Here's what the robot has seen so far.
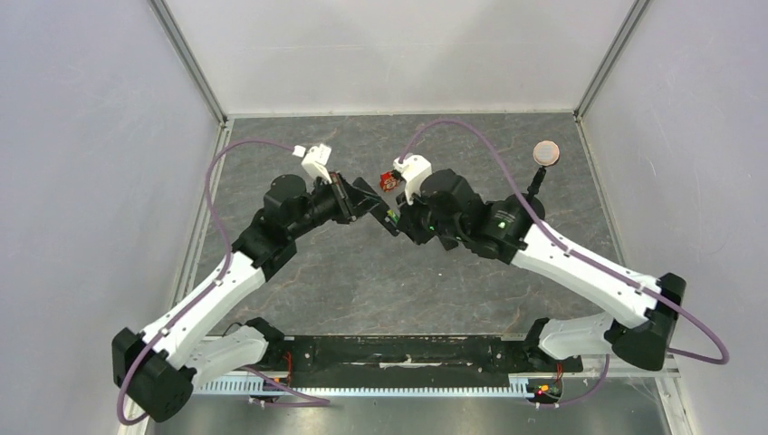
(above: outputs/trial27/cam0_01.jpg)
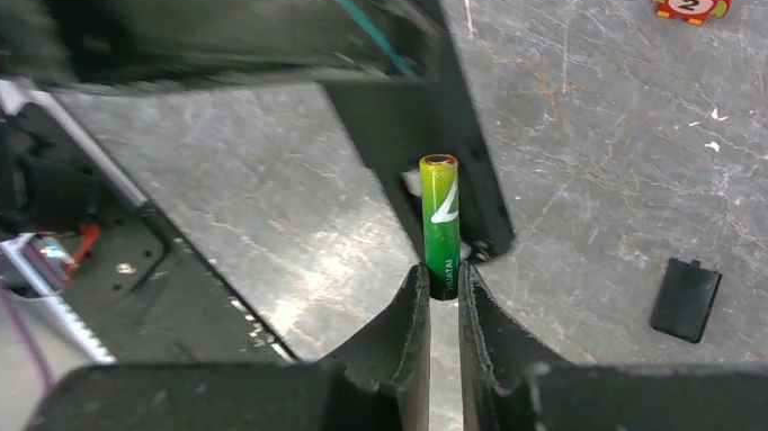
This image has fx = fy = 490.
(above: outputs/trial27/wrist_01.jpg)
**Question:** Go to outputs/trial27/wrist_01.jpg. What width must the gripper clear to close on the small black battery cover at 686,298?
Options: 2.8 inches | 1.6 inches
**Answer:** 1.6 inches

